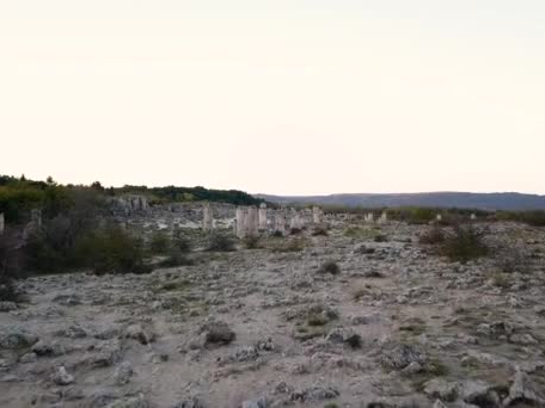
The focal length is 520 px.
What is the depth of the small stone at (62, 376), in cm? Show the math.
Endpoints: (50, 377), (74, 377)
Real size ≈ 33.4 cm
Size in pixels = 74 − 50 = 24 px
Distance = focal length × real size / size in pixels = 520 × 33.4 / 24 = 723.7 cm
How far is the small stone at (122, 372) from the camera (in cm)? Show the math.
Endpoints: (123, 362), (123, 384)
Real size ≈ 32.4 cm
Size in pixels = 384 − 362 = 22 px
Distance = focal length × real size / size in pixels = 520 × 32.4 / 22 = 765.8 cm
